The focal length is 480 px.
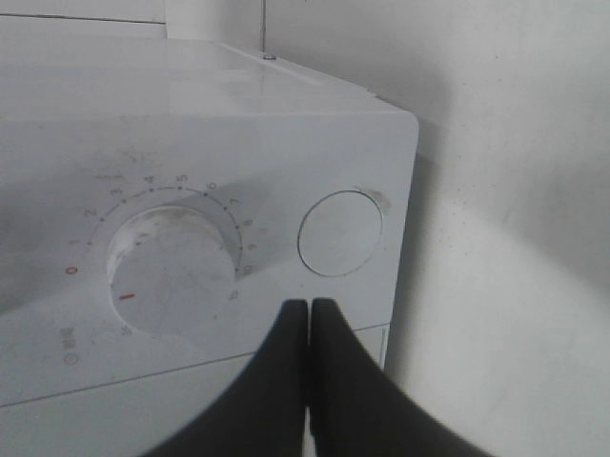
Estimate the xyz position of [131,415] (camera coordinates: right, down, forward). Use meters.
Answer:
(-0.063, 0.075, 0.175)

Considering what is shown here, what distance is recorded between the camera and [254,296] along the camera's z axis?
175 mm

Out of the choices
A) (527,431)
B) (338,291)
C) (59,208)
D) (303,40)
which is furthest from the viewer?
(303,40)

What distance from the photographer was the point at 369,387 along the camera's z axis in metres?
0.078

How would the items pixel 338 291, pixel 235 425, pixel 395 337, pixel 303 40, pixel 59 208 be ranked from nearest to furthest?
pixel 235 425 → pixel 59 208 → pixel 338 291 → pixel 395 337 → pixel 303 40

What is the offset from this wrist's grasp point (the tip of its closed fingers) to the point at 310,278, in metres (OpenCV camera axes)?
(0.002, -0.005, 0.060)

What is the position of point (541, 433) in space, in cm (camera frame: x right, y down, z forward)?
(7.5, 7.1, 15.3)

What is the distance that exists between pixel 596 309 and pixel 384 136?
8.4 cm

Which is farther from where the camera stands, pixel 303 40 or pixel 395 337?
pixel 303 40

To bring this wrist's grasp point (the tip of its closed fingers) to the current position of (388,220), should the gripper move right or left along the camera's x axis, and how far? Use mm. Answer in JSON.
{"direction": "right", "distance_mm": 32}

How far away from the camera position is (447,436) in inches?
2.56

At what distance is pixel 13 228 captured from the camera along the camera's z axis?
0.444 ft

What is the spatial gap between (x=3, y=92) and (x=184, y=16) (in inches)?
24.70

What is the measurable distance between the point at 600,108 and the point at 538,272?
5.3 centimetres

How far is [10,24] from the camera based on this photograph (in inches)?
32.07

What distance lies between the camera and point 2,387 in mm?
152

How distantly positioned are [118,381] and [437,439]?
0.136 meters

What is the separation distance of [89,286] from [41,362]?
0.030 meters

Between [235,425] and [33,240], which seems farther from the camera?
[33,240]

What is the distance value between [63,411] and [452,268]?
150 mm

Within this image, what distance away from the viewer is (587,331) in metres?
0.135

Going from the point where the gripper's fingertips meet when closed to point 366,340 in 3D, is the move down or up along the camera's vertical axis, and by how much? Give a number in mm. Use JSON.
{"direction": "down", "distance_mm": 25}

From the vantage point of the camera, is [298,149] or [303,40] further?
[303,40]

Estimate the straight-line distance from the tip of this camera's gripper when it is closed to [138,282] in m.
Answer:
0.052

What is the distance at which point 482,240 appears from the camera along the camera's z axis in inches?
6.78

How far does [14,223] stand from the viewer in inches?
5.32

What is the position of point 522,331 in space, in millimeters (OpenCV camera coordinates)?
(72, 40, 158)
